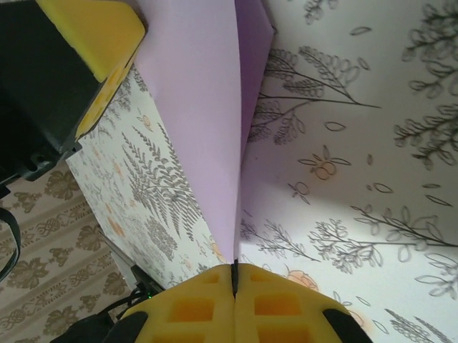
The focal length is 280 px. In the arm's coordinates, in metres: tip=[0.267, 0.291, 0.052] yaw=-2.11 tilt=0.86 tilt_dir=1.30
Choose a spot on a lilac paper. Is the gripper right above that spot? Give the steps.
Lilac paper: at (188, 60)
Going straight down, the gripper lands at: (305, 218)
Gap right in the image ≈ -0.067 m
Gap up in the image ≈ 0.051 m
Image right, in the arm's axes = (cos(yaw), sin(yaw)) = (cos(-2.11), sin(-2.11)) = (-0.513, -0.858)
Image up, in the arm's axes = (-sin(yaw), cos(yaw)) = (0.858, -0.513)
Move = gap right × image right + gap up × image up = -0.067 × (-0.513, -0.858) + 0.051 × (0.858, -0.513) = (0.078, 0.031) m
Goal = tip + move = (0.267, 0.291) + (0.078, 0.031) = (0.345, 0.322) m
Distance to move = √(0.078² + 0.031²) = 0.084 m
Lined up (within 0.02 m)? 0.084 ≥ 0.02, so no
